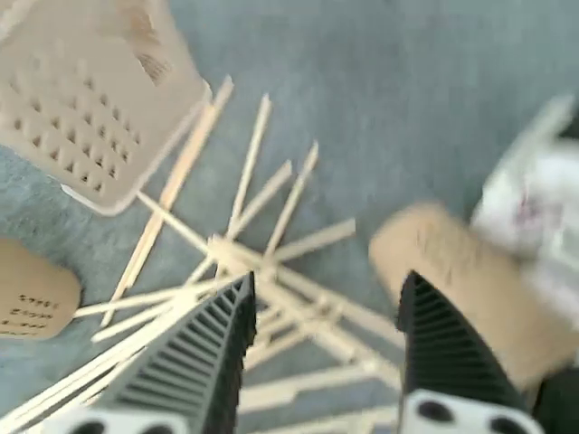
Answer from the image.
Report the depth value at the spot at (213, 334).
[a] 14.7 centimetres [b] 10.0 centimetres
b
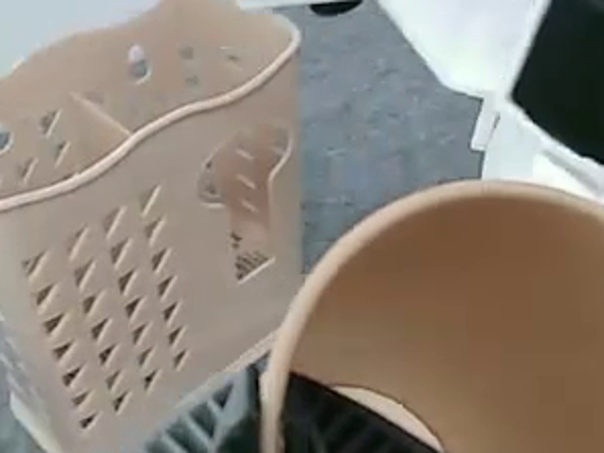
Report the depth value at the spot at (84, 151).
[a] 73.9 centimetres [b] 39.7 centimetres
b
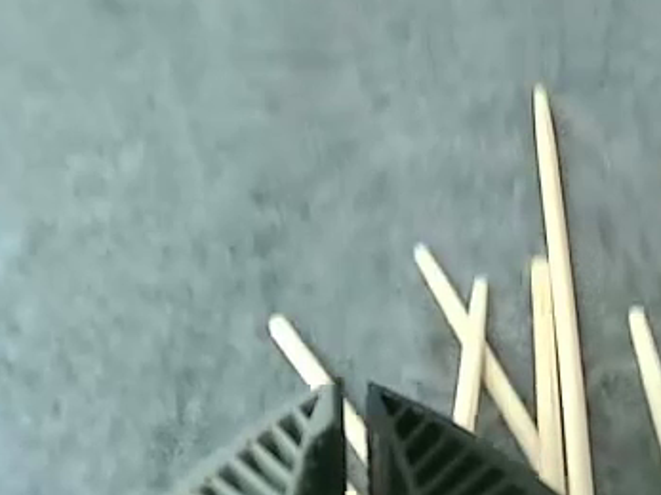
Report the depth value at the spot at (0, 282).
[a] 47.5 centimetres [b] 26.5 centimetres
b
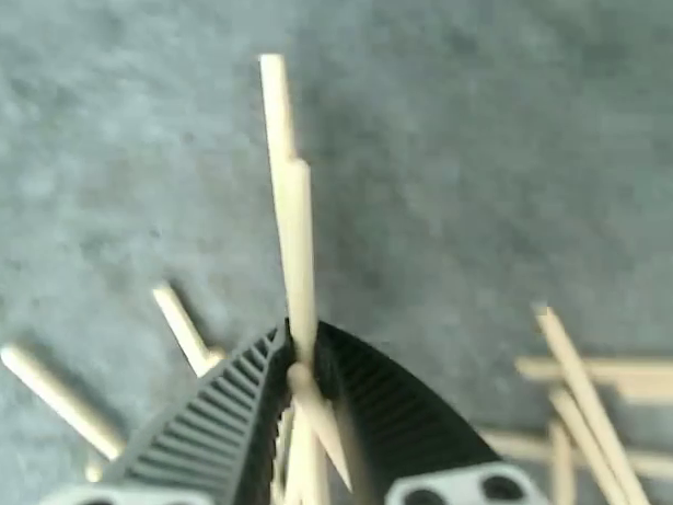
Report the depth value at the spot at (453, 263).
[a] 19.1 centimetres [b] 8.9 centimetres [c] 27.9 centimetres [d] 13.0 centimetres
d
